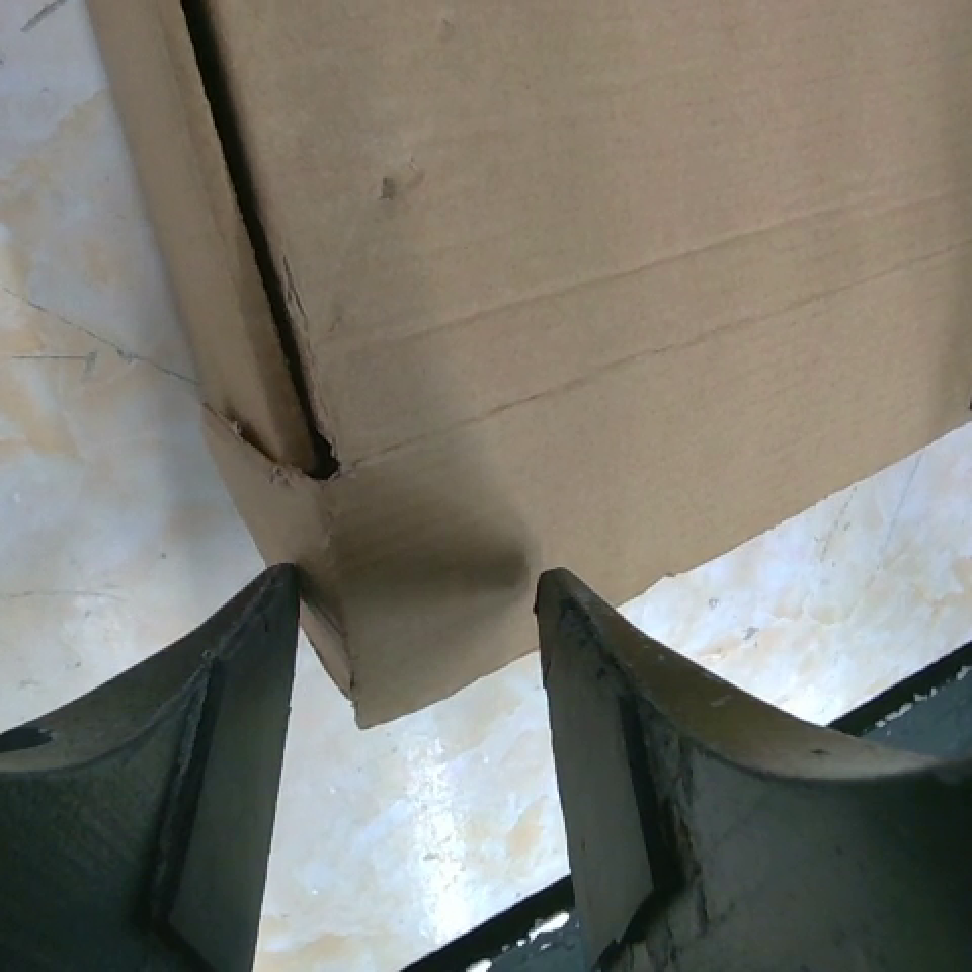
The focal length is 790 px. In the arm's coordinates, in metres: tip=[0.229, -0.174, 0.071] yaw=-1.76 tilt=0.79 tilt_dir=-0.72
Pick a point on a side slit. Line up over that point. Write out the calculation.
Side slit: pixel (270, 278)
Going straight down, the gripper lands at: (428, 589)
Gap right in the image ≈ -0.030 m
Gap up in the image ≈ 0.056 m
Image right, in the arm's axes = (cos(yaw), sin(yaw)) = (cos(-1.76), sin(-1.76)) = (-0.188, -0.982)
Image up, in the arm's axes = (-sin(yaw), cos(yaw)) = (0.982, -0.188)
Move = gap right × image right + gap up × image up = -0.030 × (-0.188, -0.982) + 0.056 × (0.982, -0.188) = (0.061, 0.019) m
Goal = tip + move = (0.229, -0.174) + (0.061, 0.019) = (0.290, -0.155) m
Distance to move = √(0.061² + 0.019²) = 0.064 m
Lined up already (within 0.02 m)? 0.064 ≥ 0.02, so no
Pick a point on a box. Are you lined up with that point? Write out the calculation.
Box: pixel (616, 244)
Going straight down, the gripper lands at: (428, 589)
Gap right in the image ≈ 0.036 m
Gap up in the image ≈ 0.063 m
Image right, in the arm's axes = (cos(yaw), sin(yaw)) = (cos(-1.76), sin(-1.76)) = (-0.188, -0.982)
Image up, in the arm's axes = (-sin(yaw), cos(yaw)) = (0.982, -0.188)
Move = gap right × image right + gap up × image up = 0.036 × (-0.188, -0.982) + 0.063 × (0.982, -0.188) = (0.055, -0.047) m
Goal = tip + move = (0.229, -0.174) + (0.055, -0.047) = (0.284, -0.221) m
Distance to move = √(0.055² + (-0.047)²) = 0.072 m
Lined up (within 0.02 m)? 0.072 ≥ 0.02, so no
